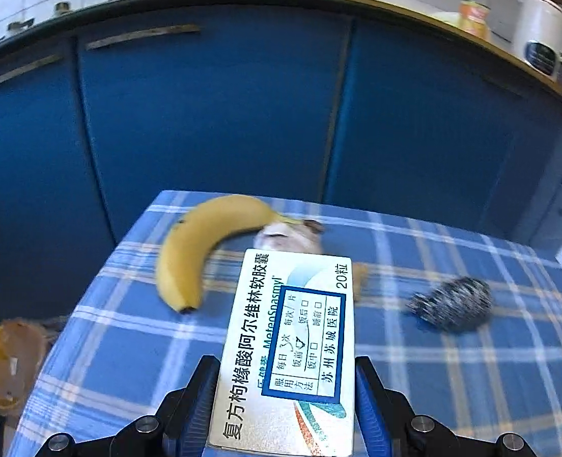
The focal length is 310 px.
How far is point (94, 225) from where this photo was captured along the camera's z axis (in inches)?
18.48

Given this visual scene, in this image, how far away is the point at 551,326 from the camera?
22.4 centimetres

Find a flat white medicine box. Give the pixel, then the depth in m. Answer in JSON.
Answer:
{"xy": [290, 351], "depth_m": 0.107}

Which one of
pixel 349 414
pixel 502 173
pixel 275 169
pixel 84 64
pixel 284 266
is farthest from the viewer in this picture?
pixel 502 173

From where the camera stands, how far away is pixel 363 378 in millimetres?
96

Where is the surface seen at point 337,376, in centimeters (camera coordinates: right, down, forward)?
(2.0, 5.2, 10.2)

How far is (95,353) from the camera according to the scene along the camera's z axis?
18.2cm

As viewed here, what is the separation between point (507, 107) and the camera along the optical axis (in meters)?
0.519

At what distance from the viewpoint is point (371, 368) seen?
10.3 centimetres

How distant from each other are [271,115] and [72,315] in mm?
372

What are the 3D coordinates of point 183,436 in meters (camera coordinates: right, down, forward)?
(-0.026, 0.053, 0.066)

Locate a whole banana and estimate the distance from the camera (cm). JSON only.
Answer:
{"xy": [198, 250], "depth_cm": 24.6}

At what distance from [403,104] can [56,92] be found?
53.7 centimetres

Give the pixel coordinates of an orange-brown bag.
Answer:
(4, 366)

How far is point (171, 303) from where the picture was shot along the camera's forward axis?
20.8 cm

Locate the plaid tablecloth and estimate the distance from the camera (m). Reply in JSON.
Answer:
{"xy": [474, 392], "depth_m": 0.173}

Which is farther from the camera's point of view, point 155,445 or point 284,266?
point 284,266

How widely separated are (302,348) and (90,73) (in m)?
0.439

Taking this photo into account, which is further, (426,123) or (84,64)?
(426,123)

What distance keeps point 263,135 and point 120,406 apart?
1.343ft

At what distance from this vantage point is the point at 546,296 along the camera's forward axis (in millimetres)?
260

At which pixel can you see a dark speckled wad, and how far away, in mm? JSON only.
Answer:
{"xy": [454, 309], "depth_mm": 203}
